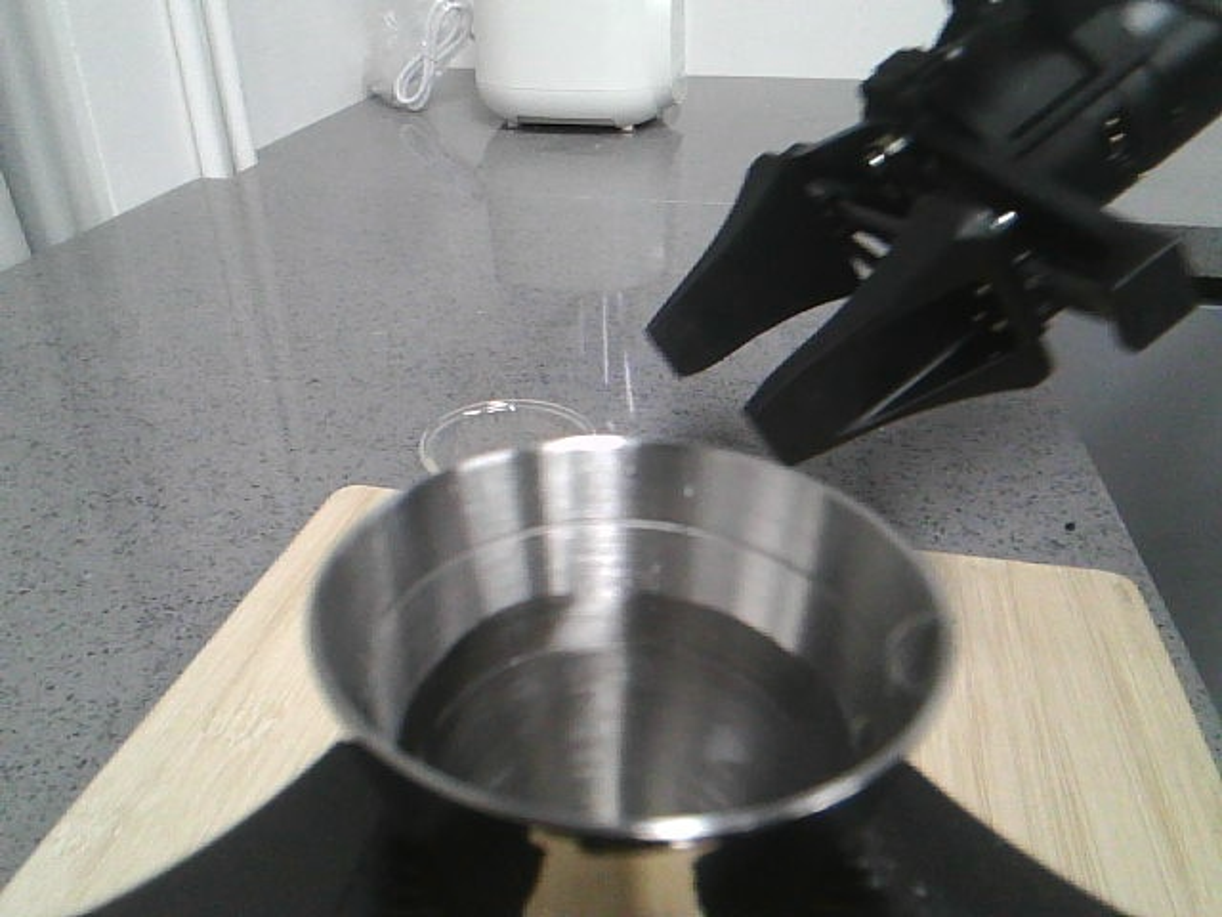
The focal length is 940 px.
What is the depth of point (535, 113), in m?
0.948
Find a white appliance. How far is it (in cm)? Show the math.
Pixel: (558, 62)
Edges: (476, 63), (684, 63)
Apparent span = 684 − 476 = 208 px
True span ≈ 20.9 cm
Depth = focal length × true span / apparent span = 940 × 20.9 / 208 = 94.5 cm
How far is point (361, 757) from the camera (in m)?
0.073
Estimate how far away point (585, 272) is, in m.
0.613
